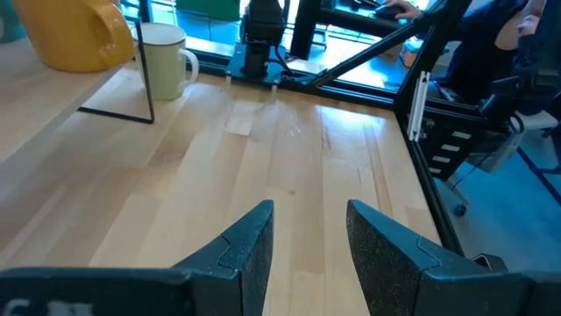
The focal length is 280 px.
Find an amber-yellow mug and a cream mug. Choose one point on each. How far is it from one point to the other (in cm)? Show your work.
Amber-yellow mug: pixel (79, 32), depth ≈ 31.0 cm
Cream mug: pixel (166, 53), depth ≈ 49.9 cm
Offset across the image ≈ 5.1 cm
Depth offset = 49.9 − 31.0 = 18.9 cm
Distance = √(offset across the image² + depth offset²) = √(5.1² + 18.9²) = 19.6 cm
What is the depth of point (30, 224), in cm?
35.1
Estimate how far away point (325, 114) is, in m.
0.64
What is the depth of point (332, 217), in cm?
44.1
